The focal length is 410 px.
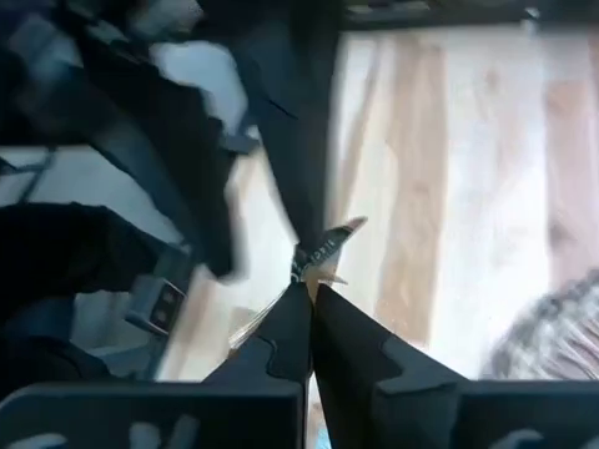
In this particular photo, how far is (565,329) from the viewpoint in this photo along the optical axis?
32.1 centimetres

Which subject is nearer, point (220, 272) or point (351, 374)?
point (351, 374)

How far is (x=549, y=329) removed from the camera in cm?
32.3

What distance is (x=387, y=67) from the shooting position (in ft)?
1.675

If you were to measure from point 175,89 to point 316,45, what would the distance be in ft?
0.183

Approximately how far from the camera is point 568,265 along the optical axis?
34.8 cm

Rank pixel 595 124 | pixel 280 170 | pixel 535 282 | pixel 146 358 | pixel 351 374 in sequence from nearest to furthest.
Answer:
1. pixel 351 374
2. pixel 280 170
3. pixel 535 282
4. pixel 146 358
5. pixel 595 124

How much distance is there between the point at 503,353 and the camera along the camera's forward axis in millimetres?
321

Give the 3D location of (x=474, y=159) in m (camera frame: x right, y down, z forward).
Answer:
(0.175, -0.066, 0.419)

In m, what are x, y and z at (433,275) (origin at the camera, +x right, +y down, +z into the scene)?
(0.118, 0.045, 0.366)

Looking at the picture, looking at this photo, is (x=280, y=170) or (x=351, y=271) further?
(x=351, y=271)

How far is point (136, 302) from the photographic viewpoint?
35.2 cm

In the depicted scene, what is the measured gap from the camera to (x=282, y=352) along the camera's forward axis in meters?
0.067

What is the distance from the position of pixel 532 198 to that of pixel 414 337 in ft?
0.561

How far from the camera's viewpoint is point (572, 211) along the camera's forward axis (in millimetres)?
371

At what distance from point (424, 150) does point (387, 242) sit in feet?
0.382

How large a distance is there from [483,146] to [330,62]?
13.89 inches

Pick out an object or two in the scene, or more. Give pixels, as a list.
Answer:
- thin tea sachet (321,253)
